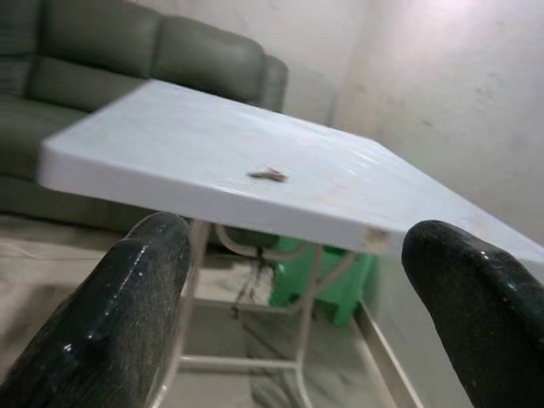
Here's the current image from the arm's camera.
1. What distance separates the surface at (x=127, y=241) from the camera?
78 millimetres
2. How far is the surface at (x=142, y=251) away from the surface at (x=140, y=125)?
516 millimetres
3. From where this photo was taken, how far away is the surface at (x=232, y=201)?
387 millimetres
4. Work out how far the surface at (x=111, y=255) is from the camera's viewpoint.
72 millimetres
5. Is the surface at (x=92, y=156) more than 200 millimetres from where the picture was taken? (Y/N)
Y
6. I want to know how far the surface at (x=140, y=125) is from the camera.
537 millimetres
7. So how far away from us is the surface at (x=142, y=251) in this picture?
73 millimetres
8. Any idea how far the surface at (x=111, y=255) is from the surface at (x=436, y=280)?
77 millimetres
